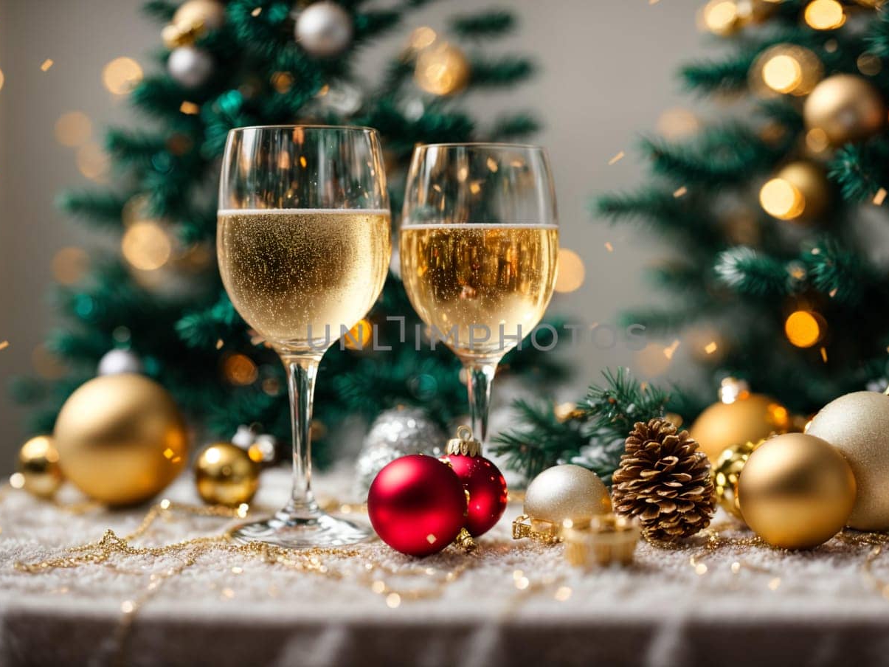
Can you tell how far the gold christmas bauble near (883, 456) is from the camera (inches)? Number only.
23.9

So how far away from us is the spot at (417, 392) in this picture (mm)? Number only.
836

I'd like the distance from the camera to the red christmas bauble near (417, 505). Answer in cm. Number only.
58.4

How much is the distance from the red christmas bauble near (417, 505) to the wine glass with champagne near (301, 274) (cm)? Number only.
12.6

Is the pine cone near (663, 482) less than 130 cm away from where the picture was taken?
yes

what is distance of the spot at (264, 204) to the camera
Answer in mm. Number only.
620

